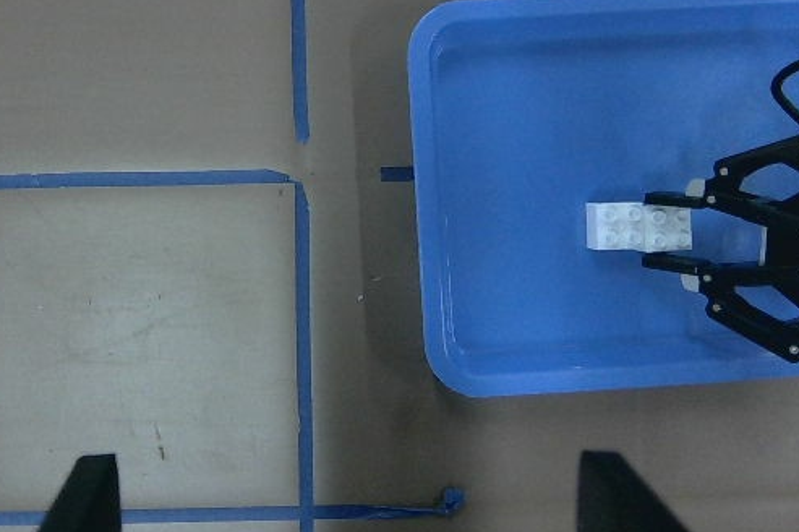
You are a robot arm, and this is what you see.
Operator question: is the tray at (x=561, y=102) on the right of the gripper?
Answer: Yep.
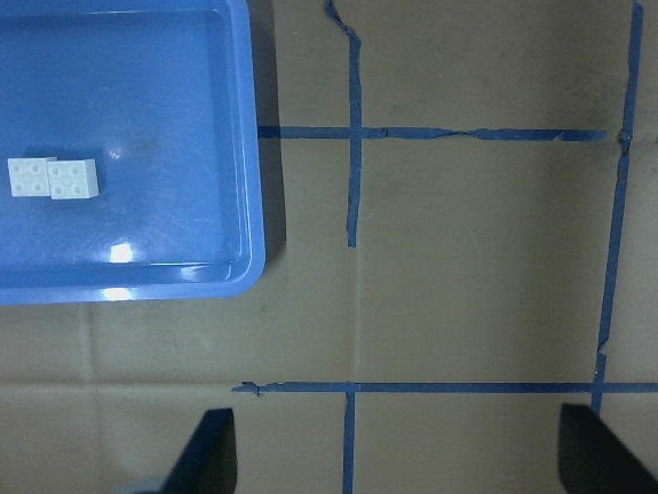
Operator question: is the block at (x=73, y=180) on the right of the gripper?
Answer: Nope.
